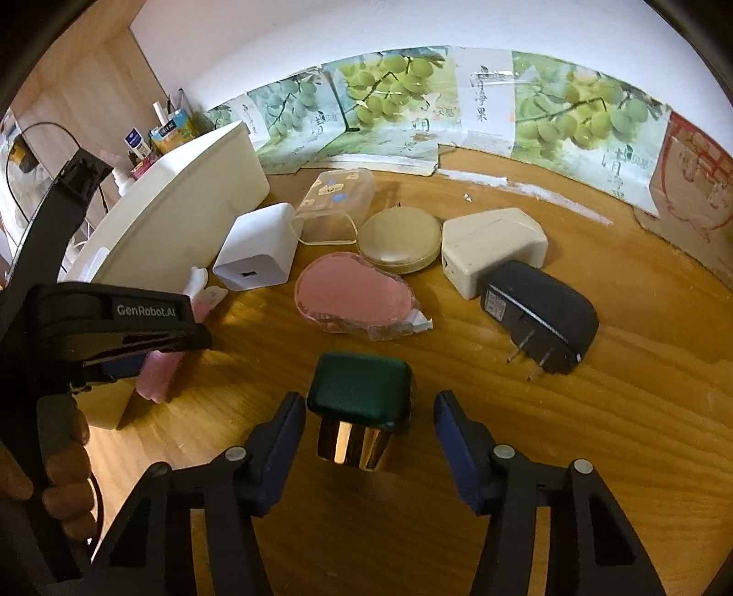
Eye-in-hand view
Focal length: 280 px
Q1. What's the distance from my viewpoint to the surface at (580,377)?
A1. The depth of the surface at (580,377) is 0.112m.

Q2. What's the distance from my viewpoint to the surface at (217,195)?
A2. The depth of the surface at (217,195) is 0.202m.

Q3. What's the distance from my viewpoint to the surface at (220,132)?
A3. The depth of the surface at (220,132) is 0.215m.

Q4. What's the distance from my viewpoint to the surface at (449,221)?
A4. The depth of the surface at (449,221) is 0.154m.

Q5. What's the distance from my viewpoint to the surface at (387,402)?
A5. The depth of the surface at (387,402) is 0.096m.

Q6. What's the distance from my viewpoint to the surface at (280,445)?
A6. The depth of the surface at (280,445) is 0.083m.

